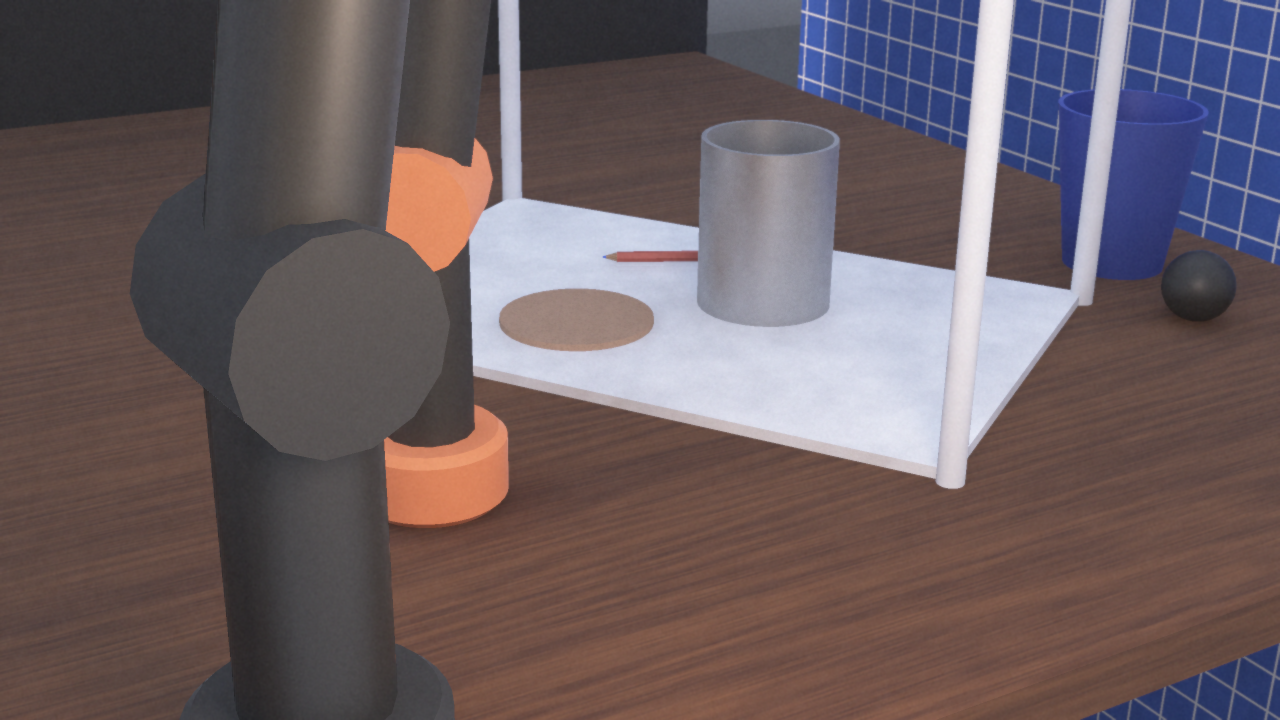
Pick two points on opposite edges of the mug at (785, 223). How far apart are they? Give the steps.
Physical size ≈ 7.8 cm
Endpoints: (699, 221), (834, 225)
Apparent size = √((834 - 699)² + (225 - 221)²) = 135 px
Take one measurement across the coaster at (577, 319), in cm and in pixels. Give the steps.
Physical size ≈ 8.9 cm
Endpoints: (499, 319), (653, 319)
Apparent size = 653 - 499 = 154 px
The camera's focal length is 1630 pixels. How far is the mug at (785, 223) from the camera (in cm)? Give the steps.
Distance = focal length × physical size / apparent size = 1630 × 7.8 / 135 = 94.2 cm
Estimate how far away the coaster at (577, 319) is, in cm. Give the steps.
Distance = focal length × physical size / apparent size = 1630 × 8.9 / 154 = 94.2 cm
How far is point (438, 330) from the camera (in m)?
0.48
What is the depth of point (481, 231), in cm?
110.0
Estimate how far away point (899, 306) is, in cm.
97.9
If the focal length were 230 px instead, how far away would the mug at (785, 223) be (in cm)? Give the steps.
Distance = focal length × physical size / apparent size = 230 × 7.8 / 135 = 13.3 cm
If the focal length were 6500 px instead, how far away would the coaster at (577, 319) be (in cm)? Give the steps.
Distance = focal length × physical size / apparent size = 6500 × 8.9 / 154 = 375.6 cm
